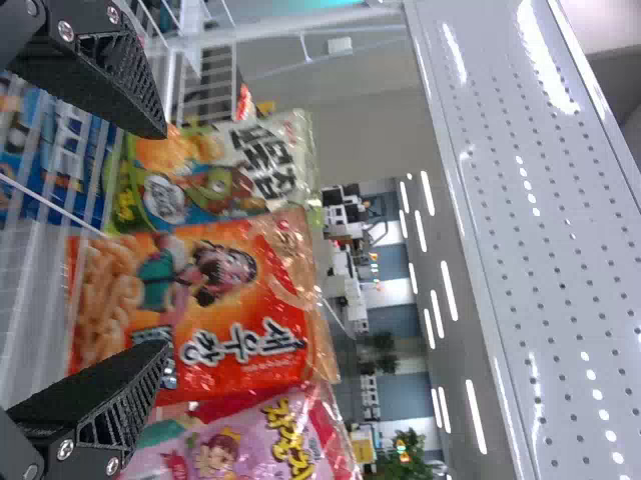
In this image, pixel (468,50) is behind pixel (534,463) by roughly 6 inches.
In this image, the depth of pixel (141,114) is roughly 5 inches.
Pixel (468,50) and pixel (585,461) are 17 inches apart.
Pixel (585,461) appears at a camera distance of 12 inches.
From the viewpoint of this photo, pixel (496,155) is 16 inches away.
